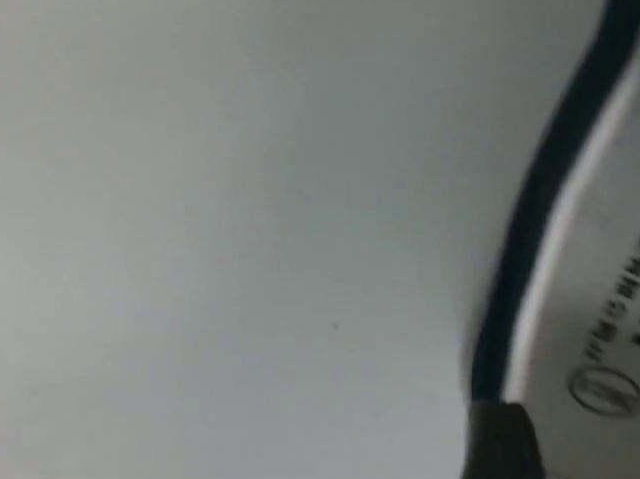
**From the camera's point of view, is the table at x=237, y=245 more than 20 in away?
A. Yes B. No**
B.

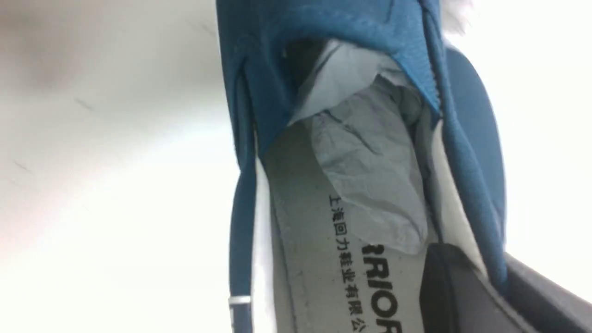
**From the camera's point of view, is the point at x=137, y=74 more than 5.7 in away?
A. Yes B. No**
A.

